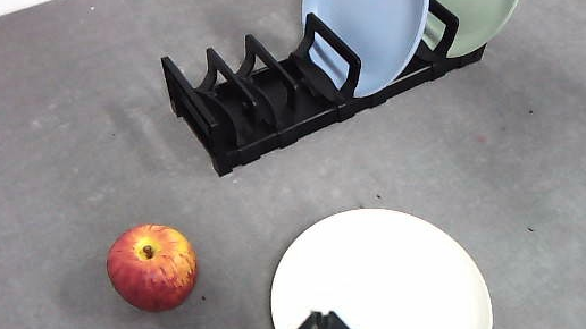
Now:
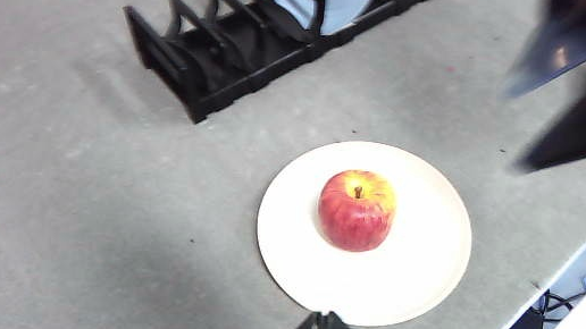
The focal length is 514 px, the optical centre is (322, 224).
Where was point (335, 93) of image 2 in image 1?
[362, 155]
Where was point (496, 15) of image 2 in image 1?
[532, 87]
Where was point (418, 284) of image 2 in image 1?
out of view
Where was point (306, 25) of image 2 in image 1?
[339, 85]
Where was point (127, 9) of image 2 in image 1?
[164, 60]
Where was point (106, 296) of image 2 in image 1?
out of view
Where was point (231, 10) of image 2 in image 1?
[266, 66]
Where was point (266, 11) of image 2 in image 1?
[301, 69]
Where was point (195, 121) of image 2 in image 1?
[221, 174]
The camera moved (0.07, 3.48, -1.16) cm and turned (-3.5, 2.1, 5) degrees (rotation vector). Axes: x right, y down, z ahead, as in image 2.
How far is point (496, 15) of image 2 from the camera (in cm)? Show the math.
Same point in image 1: (532, 87)
Lens distortion: small
Corrected for the turn = (532, 87) rotated by (3.5, -2.1, -5) degrees = (500, 38)
Parallax in y = 38 - 15 = 23 px
Pixels from centre = 38 - 224 = -186 px
Depth = (focal length × move down - pixels from centre × move ahead) / parallax = (514 × 3.48 - (-186) × (-1.16)) / 23 = (1788.72 - 215.76) / 23 = 1572.96 / 23 = 68.4 cm
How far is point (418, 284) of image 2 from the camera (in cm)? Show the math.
Same point in image 1: out of view, so can't triangulate
Depth ≈ 47.5 cm
